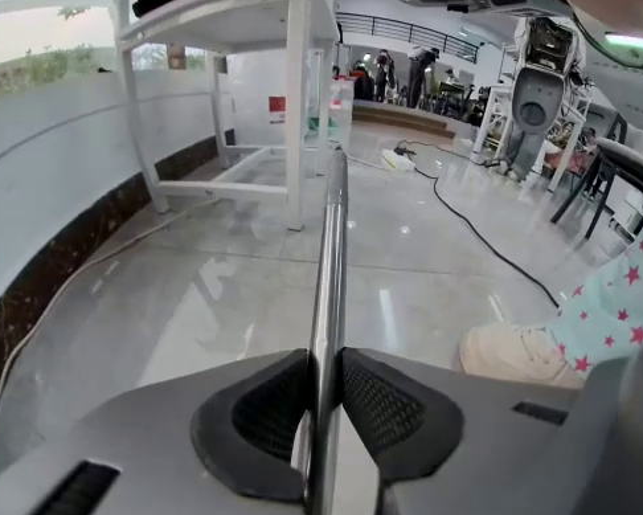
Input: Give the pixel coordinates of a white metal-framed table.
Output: x=294, y=88
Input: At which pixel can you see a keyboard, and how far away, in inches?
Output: not in this picture
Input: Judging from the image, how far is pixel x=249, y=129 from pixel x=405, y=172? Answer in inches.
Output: 24.9 in
